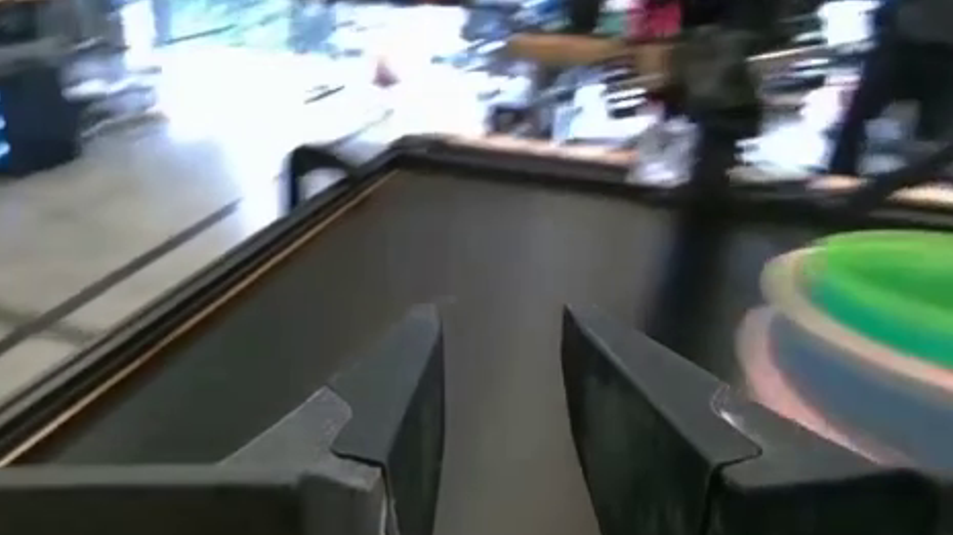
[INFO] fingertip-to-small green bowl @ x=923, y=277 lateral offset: 21.4 centimetres to the right
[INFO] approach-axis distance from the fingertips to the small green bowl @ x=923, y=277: 18.2 centimetres
